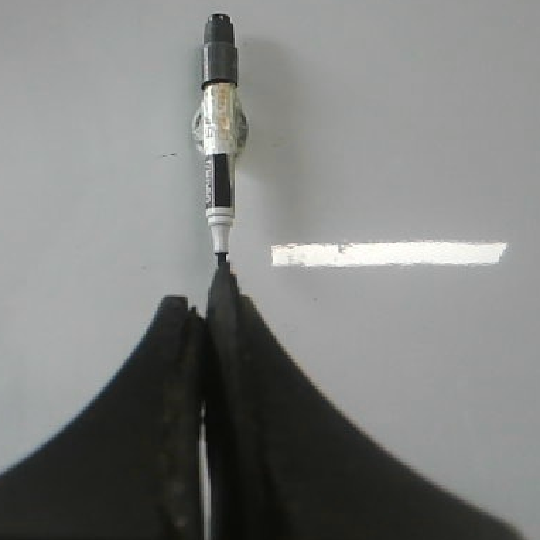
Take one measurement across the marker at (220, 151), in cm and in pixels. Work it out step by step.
True size ≈ 13.2 cm
Endpoints: (220, 13), (220, 263)
Size in pixels = 263 − 13 = 250 px
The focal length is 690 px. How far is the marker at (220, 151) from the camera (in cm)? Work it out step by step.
Depth = focal length × true size / size in pixels = 690 × 13.2 / 250 = 36.4 cm
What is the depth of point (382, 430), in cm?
34.8
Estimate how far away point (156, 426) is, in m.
0.079
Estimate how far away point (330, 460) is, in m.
0.072
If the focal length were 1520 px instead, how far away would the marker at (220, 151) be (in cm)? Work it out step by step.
Depth = focal length × true size / size in pixels = 1520 × 13.2 / 250 = 80.3 cm
